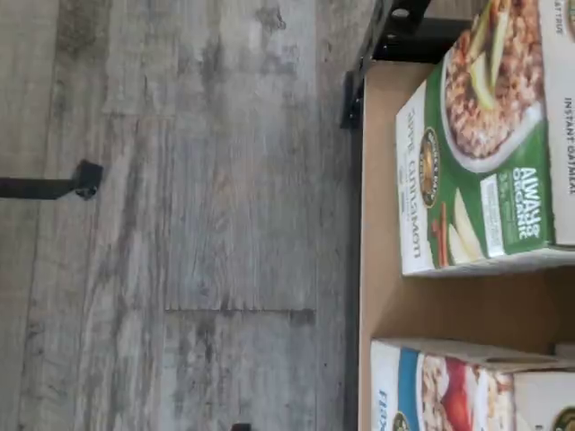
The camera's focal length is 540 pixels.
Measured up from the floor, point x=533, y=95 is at 28.0 centimetres.
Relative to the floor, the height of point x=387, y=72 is 8.2 centimetres.
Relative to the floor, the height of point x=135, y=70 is 0.0 centimetres.
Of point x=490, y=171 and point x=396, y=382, point x=396, y=382 is lower.
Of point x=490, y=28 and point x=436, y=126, point x=436, y=126 is lower.
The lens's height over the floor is 48.6 centimetres.
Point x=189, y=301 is 0.0 centimetres above the floor.
